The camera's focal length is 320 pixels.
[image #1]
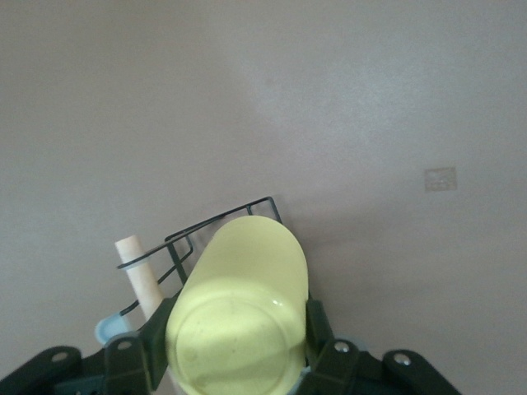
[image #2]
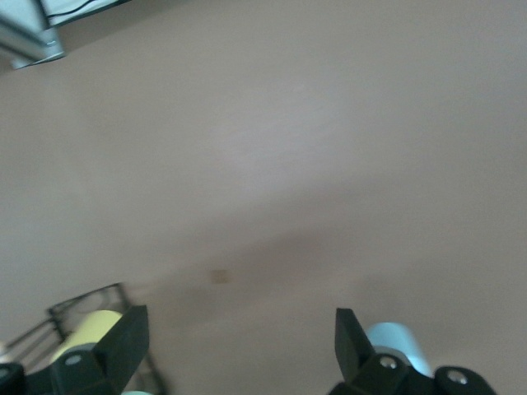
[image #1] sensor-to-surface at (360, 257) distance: 336 mm.
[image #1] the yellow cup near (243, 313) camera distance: 123 mm.
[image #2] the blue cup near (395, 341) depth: 480 mm.
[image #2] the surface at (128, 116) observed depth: 504 mm.
